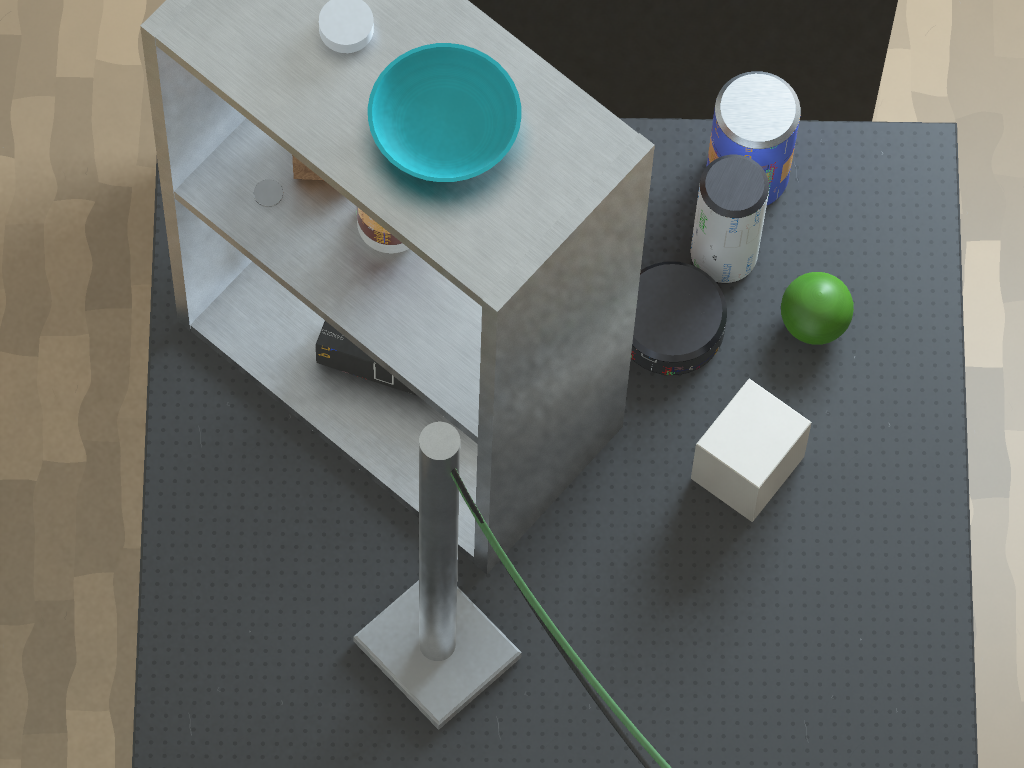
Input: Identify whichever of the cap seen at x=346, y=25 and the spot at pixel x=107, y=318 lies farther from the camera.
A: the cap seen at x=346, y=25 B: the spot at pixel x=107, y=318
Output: B
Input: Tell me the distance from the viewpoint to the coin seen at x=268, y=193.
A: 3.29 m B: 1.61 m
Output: A
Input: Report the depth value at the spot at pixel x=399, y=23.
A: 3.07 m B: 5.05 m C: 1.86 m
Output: A
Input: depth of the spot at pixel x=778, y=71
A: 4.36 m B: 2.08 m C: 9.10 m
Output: A
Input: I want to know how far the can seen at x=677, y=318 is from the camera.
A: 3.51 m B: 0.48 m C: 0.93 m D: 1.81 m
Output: A
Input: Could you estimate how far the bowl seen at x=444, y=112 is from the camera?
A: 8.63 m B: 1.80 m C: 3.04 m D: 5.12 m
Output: C
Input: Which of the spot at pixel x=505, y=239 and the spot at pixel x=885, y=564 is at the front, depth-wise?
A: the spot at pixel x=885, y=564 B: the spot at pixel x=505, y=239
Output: B
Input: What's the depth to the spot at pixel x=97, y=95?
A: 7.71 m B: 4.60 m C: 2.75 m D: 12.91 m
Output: B
